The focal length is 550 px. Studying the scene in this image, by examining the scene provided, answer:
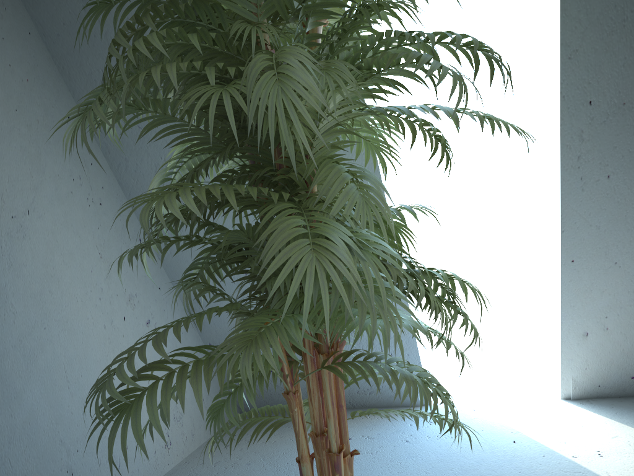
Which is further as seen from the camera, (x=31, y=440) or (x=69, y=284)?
(x=69, y=284)

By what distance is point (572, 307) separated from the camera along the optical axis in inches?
96.4

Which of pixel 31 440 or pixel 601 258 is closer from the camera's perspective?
pixel 31 440

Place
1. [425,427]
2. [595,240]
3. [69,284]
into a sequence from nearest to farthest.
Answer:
[69,284] → [595,240] → [425,427]

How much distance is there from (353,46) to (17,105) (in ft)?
4.43

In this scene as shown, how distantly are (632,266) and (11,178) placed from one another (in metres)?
2.38

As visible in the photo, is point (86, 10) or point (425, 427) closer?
point (86, 10)

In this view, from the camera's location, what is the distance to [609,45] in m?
1.77

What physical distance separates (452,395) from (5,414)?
2.23 meters

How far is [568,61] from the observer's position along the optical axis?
71.7 inches

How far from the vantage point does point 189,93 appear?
88 cm

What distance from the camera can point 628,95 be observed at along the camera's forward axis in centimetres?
186

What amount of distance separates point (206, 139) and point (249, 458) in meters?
1.79

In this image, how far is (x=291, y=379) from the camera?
3.80 feet

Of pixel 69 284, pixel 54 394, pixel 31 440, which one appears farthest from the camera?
pixel 69 284

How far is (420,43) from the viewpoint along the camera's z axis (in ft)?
3.56

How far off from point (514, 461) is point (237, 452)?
1253mm

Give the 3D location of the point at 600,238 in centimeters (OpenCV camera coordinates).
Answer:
(114, 0, 221)

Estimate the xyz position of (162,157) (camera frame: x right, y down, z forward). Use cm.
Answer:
(-64, -33, 227)

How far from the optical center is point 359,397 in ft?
9.96

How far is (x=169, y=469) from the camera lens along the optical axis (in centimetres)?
248

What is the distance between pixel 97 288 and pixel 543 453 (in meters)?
1.88

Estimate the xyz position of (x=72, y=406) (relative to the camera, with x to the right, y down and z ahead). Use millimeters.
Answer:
(-868, 599, 1950)
